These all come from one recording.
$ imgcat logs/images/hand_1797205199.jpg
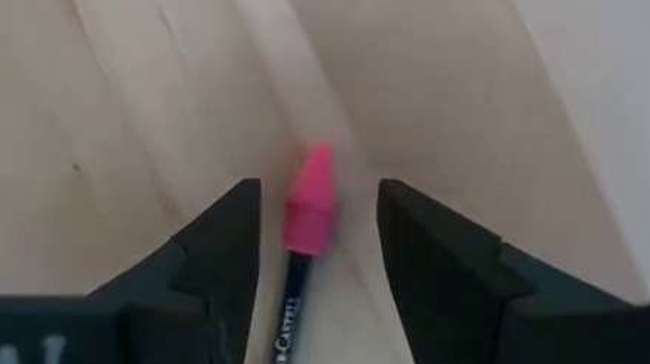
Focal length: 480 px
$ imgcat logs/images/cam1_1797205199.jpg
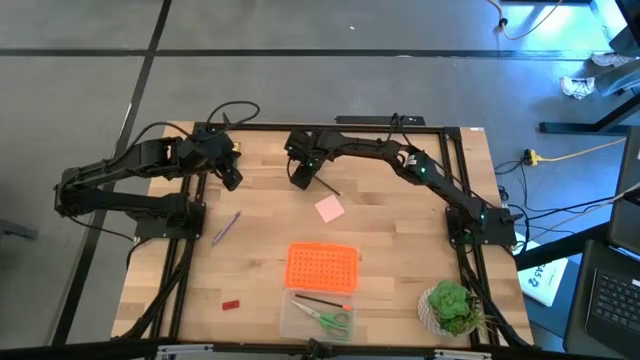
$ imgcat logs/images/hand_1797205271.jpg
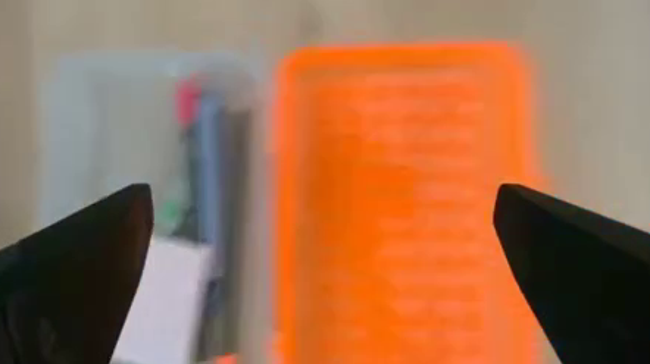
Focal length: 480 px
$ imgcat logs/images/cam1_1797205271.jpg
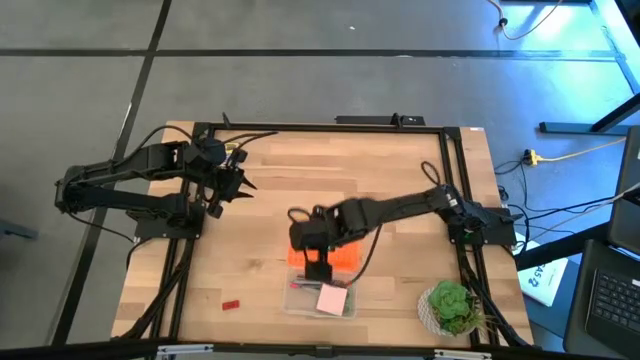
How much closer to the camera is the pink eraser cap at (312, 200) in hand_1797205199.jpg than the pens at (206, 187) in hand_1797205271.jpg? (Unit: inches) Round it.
7 inches
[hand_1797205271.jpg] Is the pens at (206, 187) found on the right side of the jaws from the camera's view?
no
